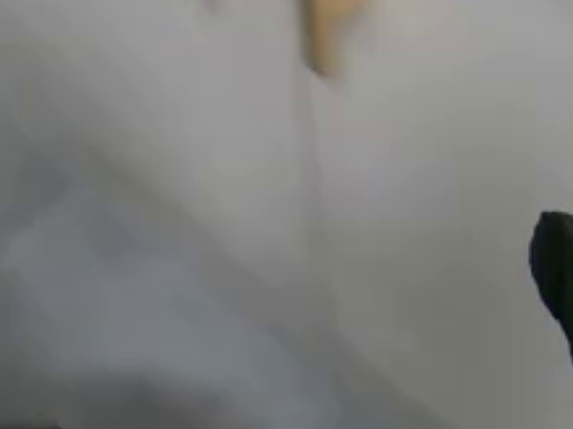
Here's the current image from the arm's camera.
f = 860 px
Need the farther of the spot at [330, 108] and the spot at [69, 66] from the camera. The spot at [69, 66].
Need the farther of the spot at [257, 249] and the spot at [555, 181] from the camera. The spot at [257, 249].
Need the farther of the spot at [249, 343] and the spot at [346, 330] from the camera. The spot at [249, 343].
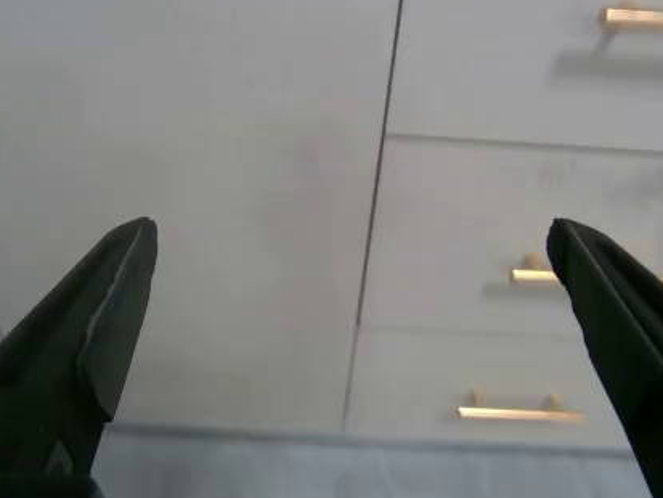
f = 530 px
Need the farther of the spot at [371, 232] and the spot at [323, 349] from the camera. The spot at [323, 349].
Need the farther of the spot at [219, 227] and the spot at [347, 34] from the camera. The spot at [219, 227].
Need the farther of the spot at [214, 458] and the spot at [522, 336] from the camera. The spot at [214, 458].
